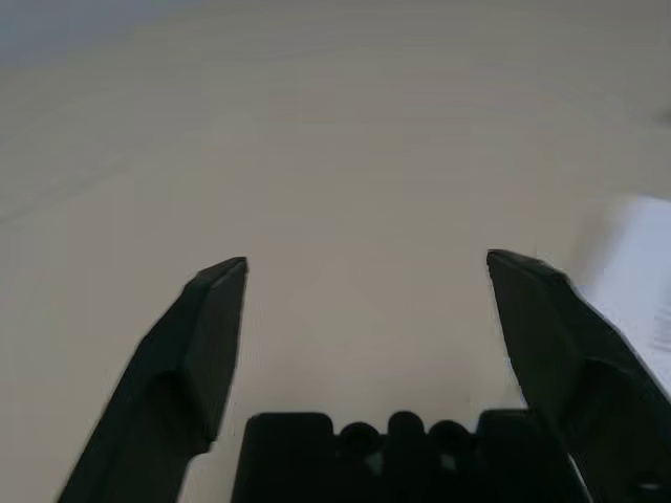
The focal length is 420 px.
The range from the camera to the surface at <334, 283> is 273 mm.
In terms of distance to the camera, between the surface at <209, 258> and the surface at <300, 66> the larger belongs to the surface at <300, 66>.
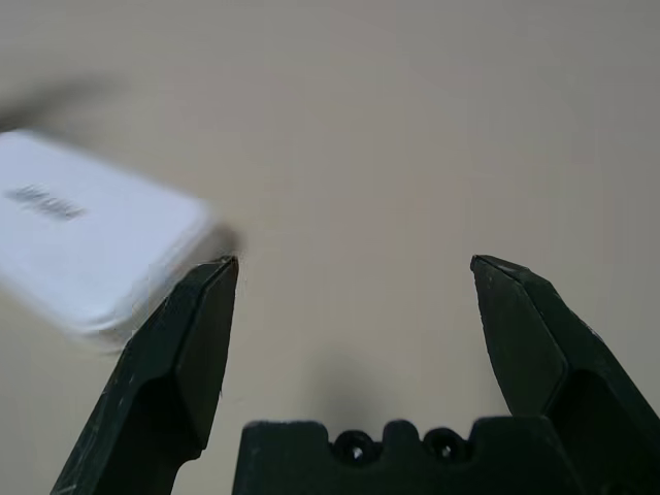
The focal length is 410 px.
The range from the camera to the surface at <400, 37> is 375 mm.
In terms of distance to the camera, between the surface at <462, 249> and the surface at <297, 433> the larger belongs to the surface at <462, 249>.
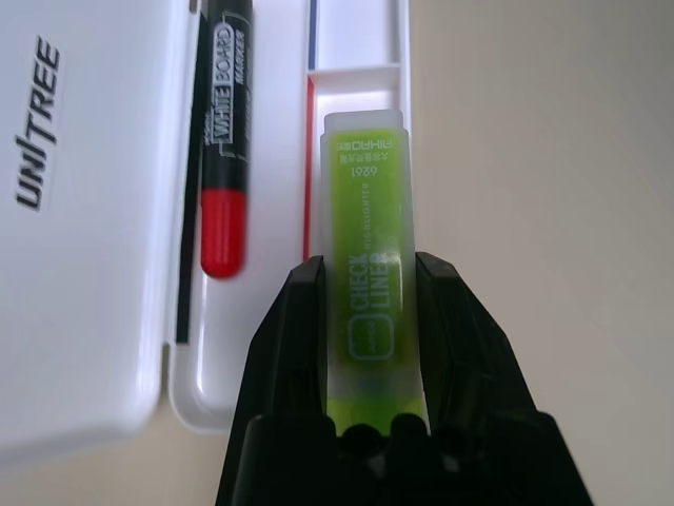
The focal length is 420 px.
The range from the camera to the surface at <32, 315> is 121 mm.
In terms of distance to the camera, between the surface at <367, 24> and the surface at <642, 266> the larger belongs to the surface at <367, 24>.
